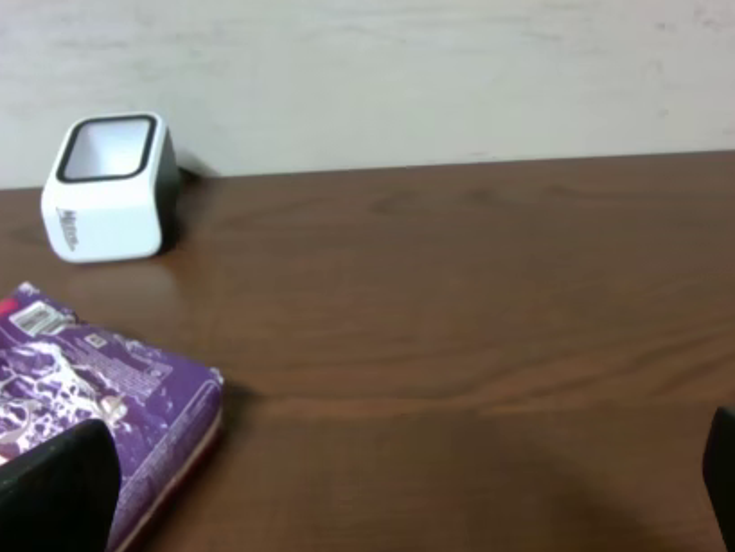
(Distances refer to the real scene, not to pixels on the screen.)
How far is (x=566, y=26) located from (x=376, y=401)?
414mm

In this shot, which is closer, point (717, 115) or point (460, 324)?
point (460, 324)

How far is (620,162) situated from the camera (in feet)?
1.93

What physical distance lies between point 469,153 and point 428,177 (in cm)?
6.0

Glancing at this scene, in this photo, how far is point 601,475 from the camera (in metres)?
0.28

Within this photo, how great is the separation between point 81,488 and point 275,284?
35.6cm

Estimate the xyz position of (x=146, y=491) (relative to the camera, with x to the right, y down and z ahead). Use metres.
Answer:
(-0.092, 0.090, 0.251)

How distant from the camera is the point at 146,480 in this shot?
0.820ft

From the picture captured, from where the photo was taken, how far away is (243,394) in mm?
346

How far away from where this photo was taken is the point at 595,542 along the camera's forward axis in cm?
25.2

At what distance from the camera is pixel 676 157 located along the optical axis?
0.59 m

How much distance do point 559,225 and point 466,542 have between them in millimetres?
301

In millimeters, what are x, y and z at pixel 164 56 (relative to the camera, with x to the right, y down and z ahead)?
(-190, -207, 552)

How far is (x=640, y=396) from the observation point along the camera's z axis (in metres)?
0.32

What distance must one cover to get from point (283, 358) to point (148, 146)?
0.760ft

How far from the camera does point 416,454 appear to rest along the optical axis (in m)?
0.30

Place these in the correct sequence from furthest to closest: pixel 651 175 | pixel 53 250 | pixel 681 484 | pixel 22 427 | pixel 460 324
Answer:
pixel 651 175, pixel 53 250, pixel 460 324, pixel 681 484, pixel 22 427

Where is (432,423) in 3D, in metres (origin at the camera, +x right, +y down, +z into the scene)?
(0.035, 0.079, 0.317)

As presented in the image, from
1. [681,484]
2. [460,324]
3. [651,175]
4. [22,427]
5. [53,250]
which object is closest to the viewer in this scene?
[22,427]

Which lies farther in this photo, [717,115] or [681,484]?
[717,115]

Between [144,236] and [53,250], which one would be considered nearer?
[144,236]

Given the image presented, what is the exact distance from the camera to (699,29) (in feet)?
1.76

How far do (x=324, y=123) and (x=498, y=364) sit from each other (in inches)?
13.33
